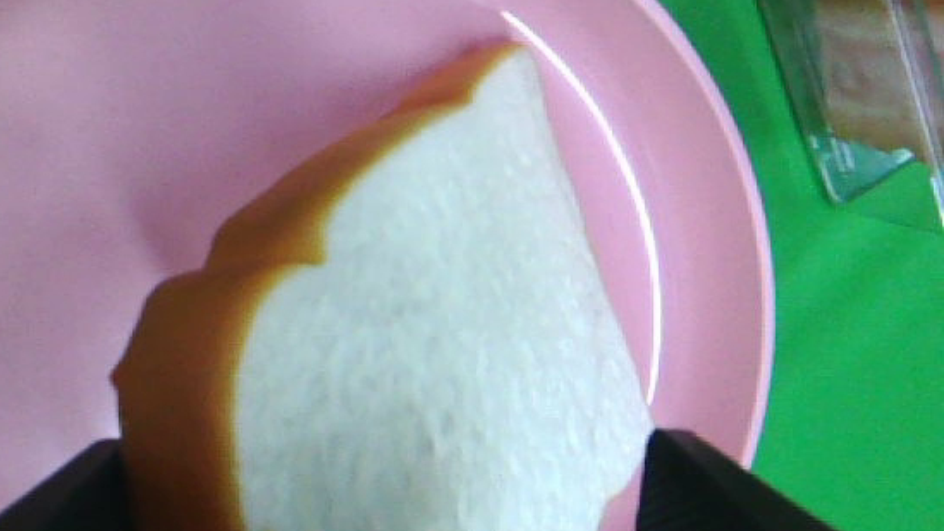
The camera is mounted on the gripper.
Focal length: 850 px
What lateral and vertical jog brings the TCP onto the line toward the plate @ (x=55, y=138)? Report lengths in centimeters. Roughly is fine.
Answer: left: 7 cm; up: 4 cm
How far does the hand need to go straight ahead to be even with the plate? Report lengths in centimeters. Roughly is fine.
Answer: about 7 cm
